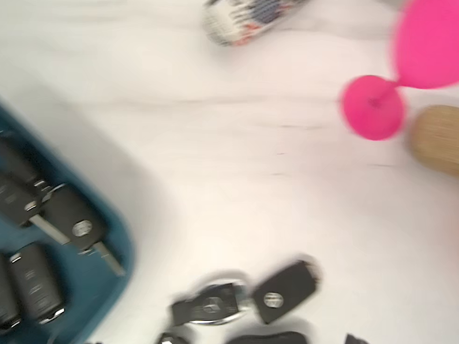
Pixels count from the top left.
Two claims: the black VW car key at [40, 293] is to the left of the black three-button flip-key fob at [286, 290], or the black VW car key at [40, 293] is to the right of the black three-button flip-key fob at [286, 290], from the camera's view. Which direction appears in the false claim: left or right? Answer in JSON.
=> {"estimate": "right"}
Suppose the black VW car key at [40, 293] is dragged straight away from the black three-button flip-key fob at [286, 290]. Which way does it move in the camera's view, left or right? Answer in JSON.
=> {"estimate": "left"}
